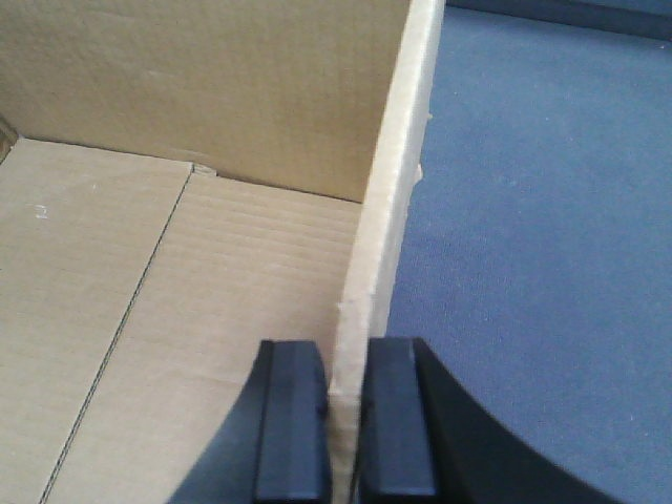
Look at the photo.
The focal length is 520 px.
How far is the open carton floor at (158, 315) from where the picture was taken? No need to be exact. The open carton floor at (158, 315) appears at a camera distance of 0.32 metres.
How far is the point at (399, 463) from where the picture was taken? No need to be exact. The point at (399, 463) appears at a camera distance of 0.07 metres.
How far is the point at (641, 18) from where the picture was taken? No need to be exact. The point at (641, 18) appears at a camera distance of 0.76 metres.
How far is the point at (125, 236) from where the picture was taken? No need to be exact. The point at (125, 236) appears at a camera distance of 0.35 metres.
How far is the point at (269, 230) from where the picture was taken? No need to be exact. The point at (269, 230) appears at a camera distance of 0.34 metres.
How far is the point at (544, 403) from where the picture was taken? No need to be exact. The point at (544, 403) appears at a camera distance of 0.48 metres.
